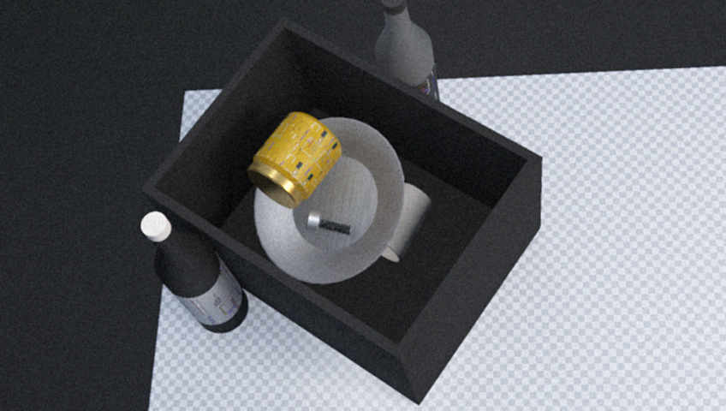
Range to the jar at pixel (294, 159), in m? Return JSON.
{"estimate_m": 1.33}
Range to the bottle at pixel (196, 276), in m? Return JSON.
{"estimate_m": 1.29}
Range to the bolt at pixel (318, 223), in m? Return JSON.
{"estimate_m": 1.37}
